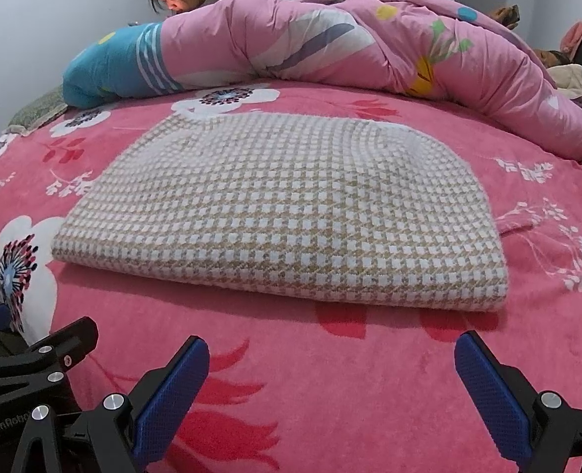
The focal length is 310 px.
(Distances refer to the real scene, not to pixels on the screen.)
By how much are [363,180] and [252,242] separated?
113mm

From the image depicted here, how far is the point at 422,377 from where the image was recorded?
0.619 ft

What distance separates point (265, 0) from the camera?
0.601m

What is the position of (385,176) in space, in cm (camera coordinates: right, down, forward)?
(8.7, -5.7, 27.3)

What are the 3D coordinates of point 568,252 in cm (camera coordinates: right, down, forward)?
(34.0, 1.4, 26.3)

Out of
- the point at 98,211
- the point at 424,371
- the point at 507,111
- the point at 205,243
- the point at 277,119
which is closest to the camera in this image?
the point at 424,371

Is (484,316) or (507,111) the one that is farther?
(507,111)

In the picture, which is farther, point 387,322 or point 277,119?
point 277,119

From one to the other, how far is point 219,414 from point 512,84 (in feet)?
2.555

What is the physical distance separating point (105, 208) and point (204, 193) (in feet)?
0.403

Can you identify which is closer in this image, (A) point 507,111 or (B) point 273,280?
(B) point 273,280

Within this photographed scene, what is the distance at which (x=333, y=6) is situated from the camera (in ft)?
2.073

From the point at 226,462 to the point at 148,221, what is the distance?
0.689 feet

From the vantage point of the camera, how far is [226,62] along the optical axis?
676mm

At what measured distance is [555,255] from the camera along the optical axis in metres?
0.263

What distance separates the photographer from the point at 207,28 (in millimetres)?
597

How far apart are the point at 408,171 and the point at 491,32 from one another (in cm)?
58.9

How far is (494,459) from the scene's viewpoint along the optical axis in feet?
0.430

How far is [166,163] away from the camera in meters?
0.308

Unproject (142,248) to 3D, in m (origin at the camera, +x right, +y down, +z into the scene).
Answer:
(-0.128, 0.008, 0.242)

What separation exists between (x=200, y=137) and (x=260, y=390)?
0.307m

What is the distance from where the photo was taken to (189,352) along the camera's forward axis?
0.323 feet

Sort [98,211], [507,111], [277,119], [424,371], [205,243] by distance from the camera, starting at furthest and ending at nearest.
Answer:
[507,111], [277,119], [98,211], [205,243], [424,371]
